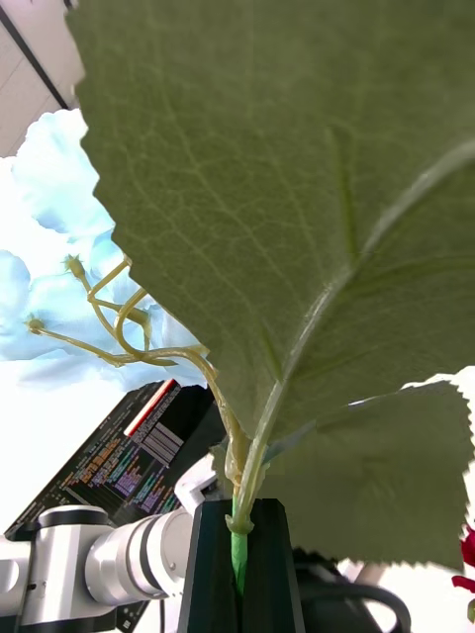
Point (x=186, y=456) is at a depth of 1.9 meters.
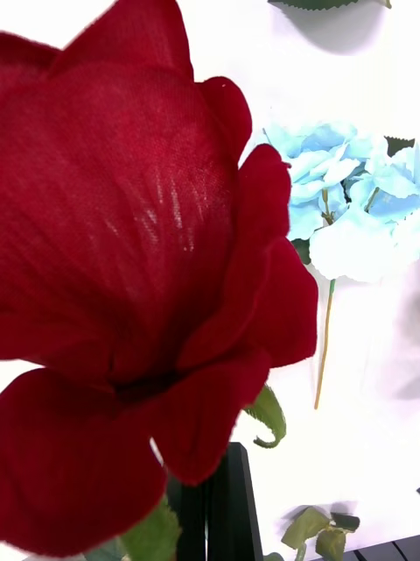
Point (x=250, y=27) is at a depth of 0.3 meters.
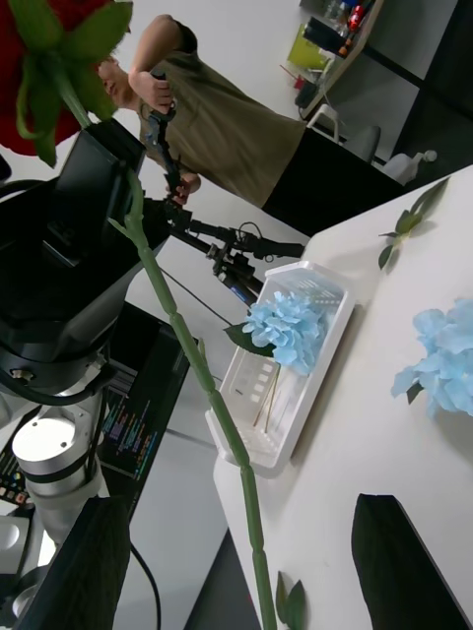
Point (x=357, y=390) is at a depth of 0.6 meters.
